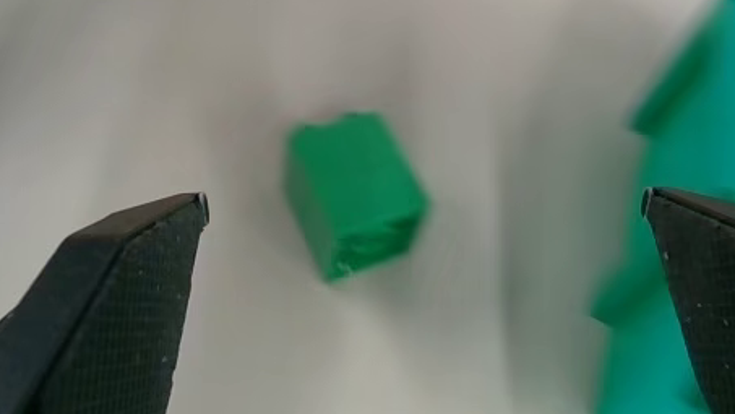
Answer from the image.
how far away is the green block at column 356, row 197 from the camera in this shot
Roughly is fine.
19 centimeters.

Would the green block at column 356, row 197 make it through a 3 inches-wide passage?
Yes.

